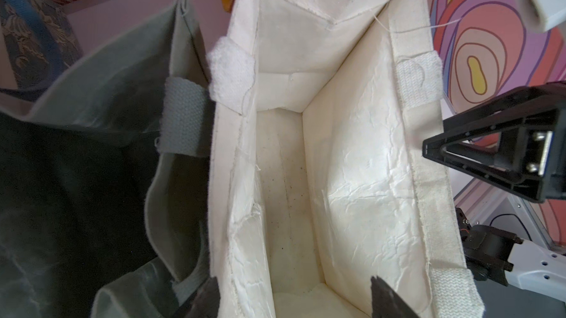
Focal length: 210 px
Determine if the end effector, advanced 10 inches along its pointing direction, would still be short of the bag at (332, 207).
a: No b: Yes

a

How far left or right of the fingertips is the bag at (332, 207)?
a: right by 2.2 inches b: left by 2.2 inches

a

